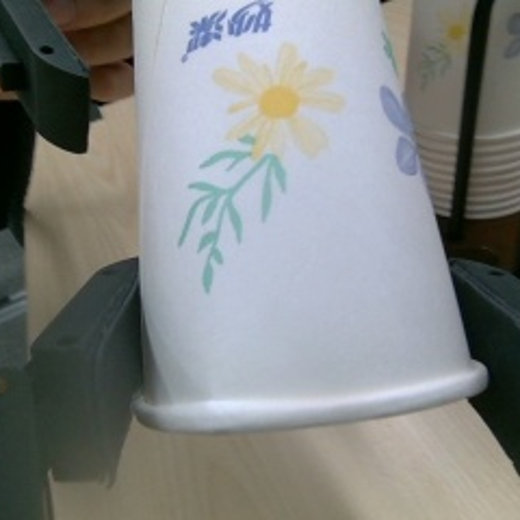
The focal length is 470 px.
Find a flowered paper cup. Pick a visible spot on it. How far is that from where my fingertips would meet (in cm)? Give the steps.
Where the fingertips would meet: at (294, 287), depth ≈ 11.2 cm
Flowered paper cup: at (306, 334), depth ≈ 6.0 cm
Ahead = object depth − fingertip depth = 6.0 − 11.2 = -5.2 cm
Right of the fingertips ≈ -0.3 cm
Down from the fingertips ≈ 0.3 cm
Total distance = √(ahead² + right² + down²) = √((-5.2)² + (-0.3)² + 0.3²) = 5.2 cm
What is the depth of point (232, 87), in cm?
6.4
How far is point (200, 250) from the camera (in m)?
0.064
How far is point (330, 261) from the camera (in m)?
0.061
